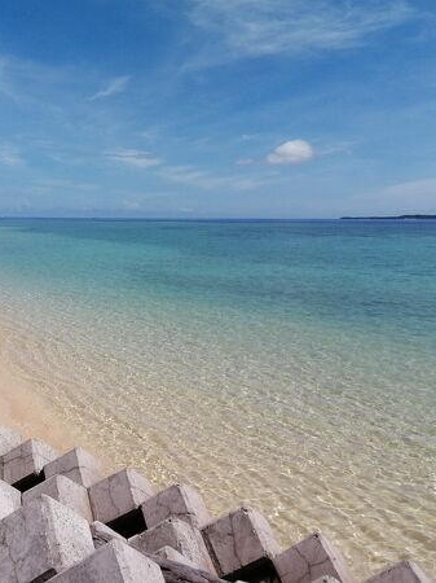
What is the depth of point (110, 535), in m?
3.63
